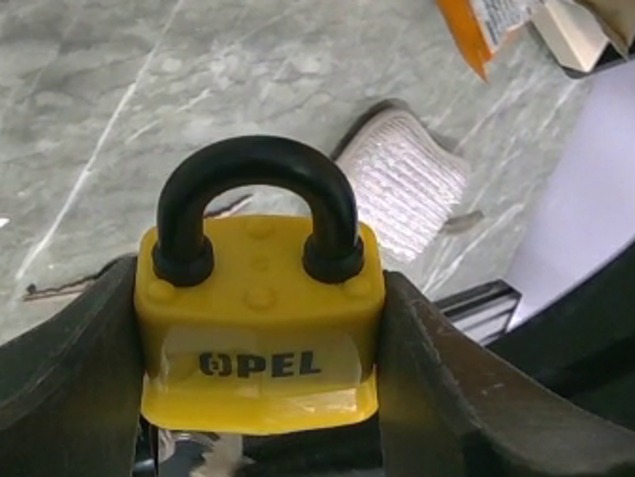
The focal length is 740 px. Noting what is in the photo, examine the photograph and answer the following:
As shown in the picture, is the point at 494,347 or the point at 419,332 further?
the point at 494,347

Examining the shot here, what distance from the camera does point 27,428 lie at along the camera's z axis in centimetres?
7.5

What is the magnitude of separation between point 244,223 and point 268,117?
248 millimetres

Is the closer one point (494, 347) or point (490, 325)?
point (494, 347)

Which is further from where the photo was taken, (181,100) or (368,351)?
(181,100)

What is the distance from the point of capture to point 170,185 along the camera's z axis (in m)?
0.12

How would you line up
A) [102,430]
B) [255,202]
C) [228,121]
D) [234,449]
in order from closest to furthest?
[102,430] < [234,449] < [228,121] < [255,202]

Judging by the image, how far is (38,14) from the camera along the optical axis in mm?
263

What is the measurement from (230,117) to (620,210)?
458 mm

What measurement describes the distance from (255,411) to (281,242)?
3.1 cm

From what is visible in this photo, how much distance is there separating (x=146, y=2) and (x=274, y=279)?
20.1 centimetres

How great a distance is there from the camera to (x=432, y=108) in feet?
1.57

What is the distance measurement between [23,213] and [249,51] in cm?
12.6

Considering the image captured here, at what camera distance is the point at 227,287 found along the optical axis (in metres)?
0.13

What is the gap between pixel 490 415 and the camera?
0.260 feet

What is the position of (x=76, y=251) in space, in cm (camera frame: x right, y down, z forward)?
(-11.1, 0.6, 33.7)

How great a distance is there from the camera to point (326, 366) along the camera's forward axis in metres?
0.13

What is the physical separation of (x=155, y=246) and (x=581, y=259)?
0.65 m

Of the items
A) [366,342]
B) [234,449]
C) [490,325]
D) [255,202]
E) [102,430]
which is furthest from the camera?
[490,325]

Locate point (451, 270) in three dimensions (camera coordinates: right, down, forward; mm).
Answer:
(114, 27, 636)

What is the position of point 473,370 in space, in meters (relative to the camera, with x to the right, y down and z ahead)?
(0.019, 0.016, 0.093)

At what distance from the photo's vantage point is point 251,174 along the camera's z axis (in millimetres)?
113

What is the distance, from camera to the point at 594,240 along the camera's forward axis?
2.301 ft
